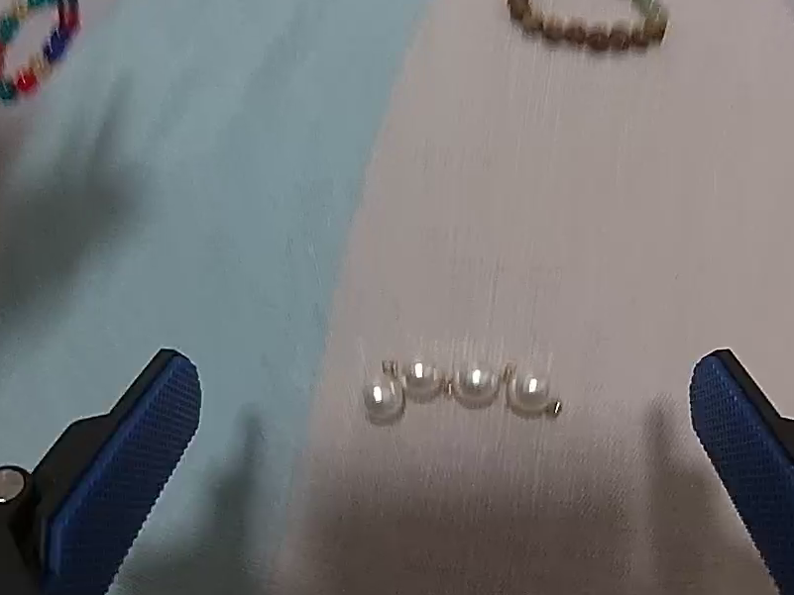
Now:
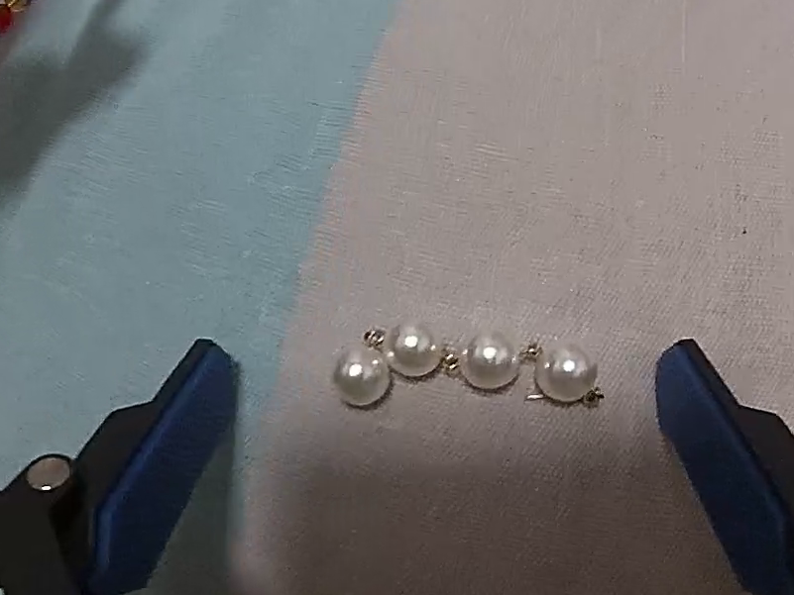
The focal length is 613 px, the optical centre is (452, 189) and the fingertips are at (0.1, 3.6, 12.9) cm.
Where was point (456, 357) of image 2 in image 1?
[452, 380]
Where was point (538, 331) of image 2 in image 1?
[512, 357]
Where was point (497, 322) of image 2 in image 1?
[481, 352]
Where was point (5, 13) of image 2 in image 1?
[30, 77]
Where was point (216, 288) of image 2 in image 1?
[256, 333]
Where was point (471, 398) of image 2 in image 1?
[464, 413]
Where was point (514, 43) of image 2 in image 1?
[492, 120]
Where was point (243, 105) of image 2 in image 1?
[262, 176]
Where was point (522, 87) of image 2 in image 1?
[499, 159]
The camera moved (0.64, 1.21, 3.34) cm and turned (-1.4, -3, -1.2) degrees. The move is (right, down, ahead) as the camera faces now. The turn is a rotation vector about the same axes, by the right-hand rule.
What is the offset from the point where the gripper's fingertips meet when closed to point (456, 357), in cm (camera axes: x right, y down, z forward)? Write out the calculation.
Same point in image 1: (452, 380)
Lens distortion: small
Without the rotation = (452, 380) rotated by (1.4, 3, 1.2) degrees = (480, 364)
Shift in x = 480 − 456 = 24 px
Pixels from centre = 480 − 452 = 28 px
Depth = (focal length × move right − pixels from centre × move ahead) / shift = (613 × 0.64 − 28 × 3.34) / 24 = (392.32 − 93.52) / 24 = 298.8 / 24 = 12.5 cm
Right of the camera = (x − centre x) × depth / focal length = (456 − 452) × 12.5 / 613 = 0.1 cm
Down from the camera = (y − centre y) × depth / focal length = (357 − 189) × 12.5 / 613 = 3.4 cm
Offset = (right, down, depth) − fingertips = (0.1, 3.4, 12.5) − (0.1, 3.6, 12.9) = (0.0, -0.2, -0.4) cm
Between the fingers? yes
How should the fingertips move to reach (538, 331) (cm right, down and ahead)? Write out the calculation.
Same point in image 1: (512, 357)
Lens distortion: too large to triangulate
Depth by eye ≈ 11.8 cm
Right of the camera = (x − centre x) × depth / focal length = (538 − 452) × 11.8 / 613 = 1.7 cm
Down from the camera = (y − centre y) × depth / focal length = (331 − 189) × 11.8 / 613 = 2.7 cm
Offset = (right, down, depth) − fingertips = (1.7, 2.7, 11.8) − (0.1, 3.6, 12.9) = (1.6, -0.9, -1.1) cm
Between the fingers? maybe
